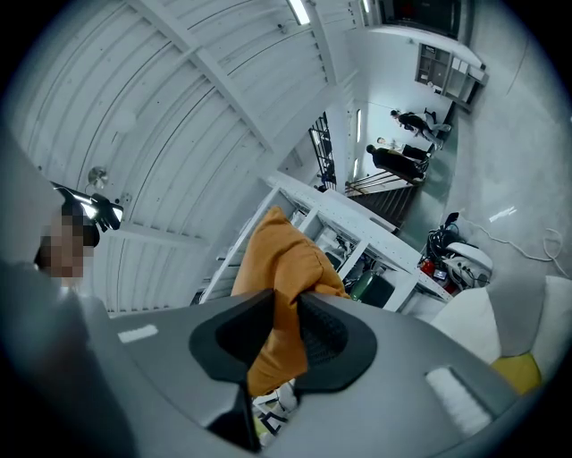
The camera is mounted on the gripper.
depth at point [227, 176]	185 cm
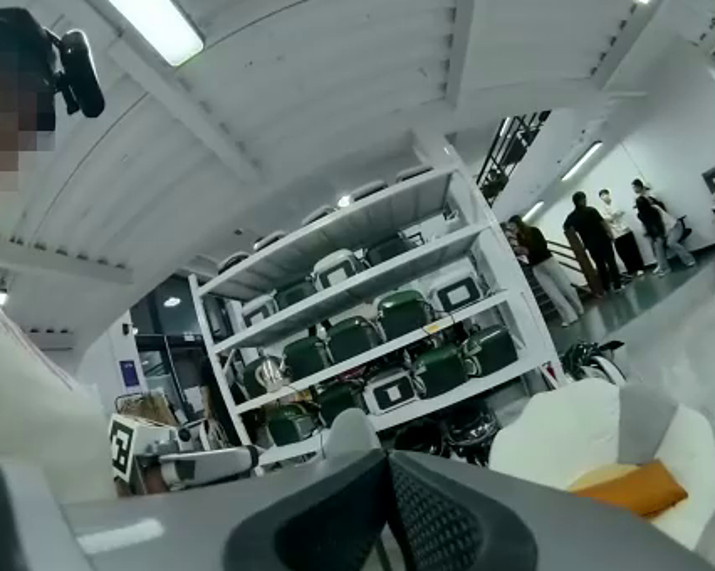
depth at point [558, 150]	344 cm
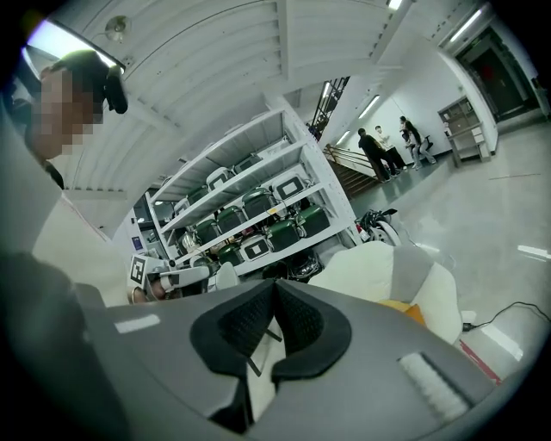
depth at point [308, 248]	148 cm
